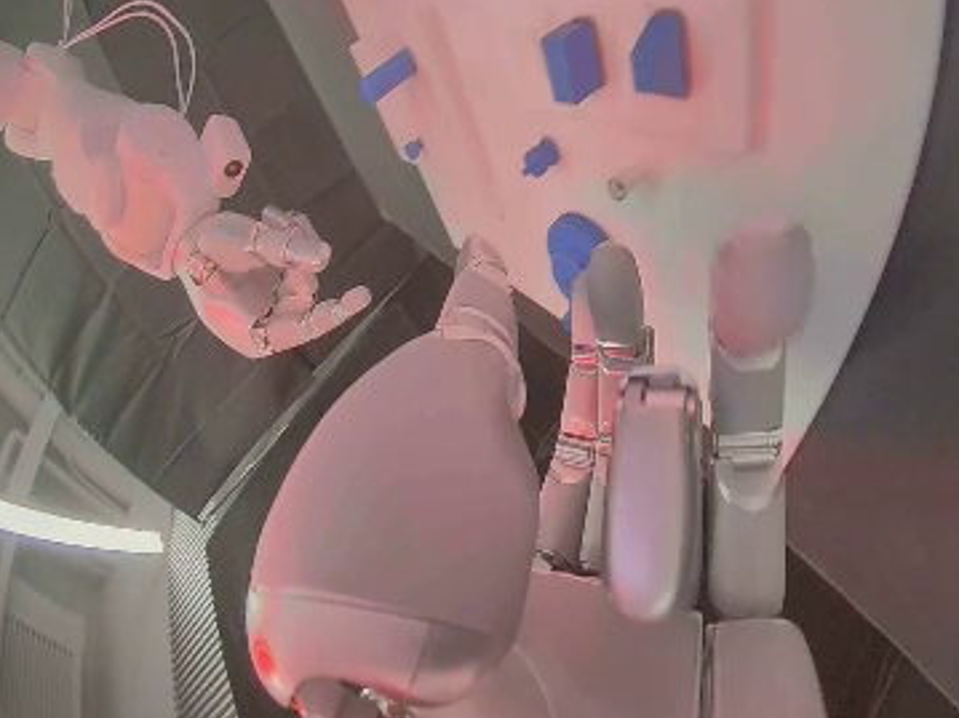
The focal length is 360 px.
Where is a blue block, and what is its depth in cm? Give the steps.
Location: (572, 65)
Endpoints: (565, 24), (580, 100)
Apparent span = sqrt((580 - 565)^2 + (100 - 24)^2) = 77 px
Real span: about 2.4 cm
Depth = focal length * real span / apparent span = 360 * 2.4 / 77 = 11.2 cm
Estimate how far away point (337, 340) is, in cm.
124.2
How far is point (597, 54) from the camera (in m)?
0.114
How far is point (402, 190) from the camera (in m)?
0.494
